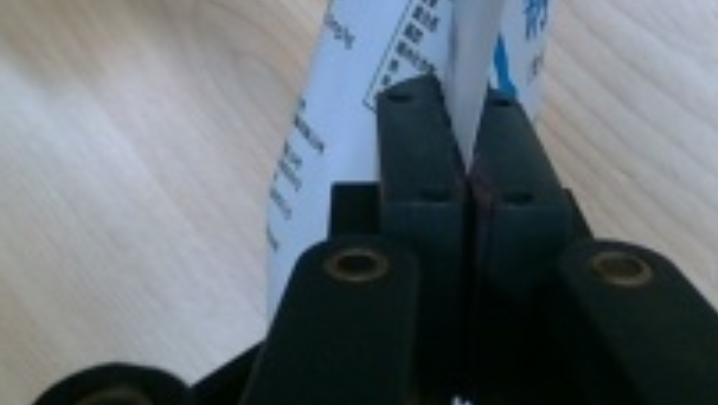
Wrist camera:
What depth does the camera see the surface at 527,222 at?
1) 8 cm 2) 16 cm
1

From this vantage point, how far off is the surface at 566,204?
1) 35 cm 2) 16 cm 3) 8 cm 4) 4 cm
3

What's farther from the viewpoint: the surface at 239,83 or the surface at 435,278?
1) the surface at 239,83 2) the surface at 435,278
1

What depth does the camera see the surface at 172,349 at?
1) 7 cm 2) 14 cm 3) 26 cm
3

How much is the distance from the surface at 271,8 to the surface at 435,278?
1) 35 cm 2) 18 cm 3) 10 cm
2

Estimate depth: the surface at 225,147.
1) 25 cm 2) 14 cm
1

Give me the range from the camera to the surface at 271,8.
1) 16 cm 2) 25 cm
2

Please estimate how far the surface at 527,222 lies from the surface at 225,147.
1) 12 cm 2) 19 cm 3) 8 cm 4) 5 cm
2

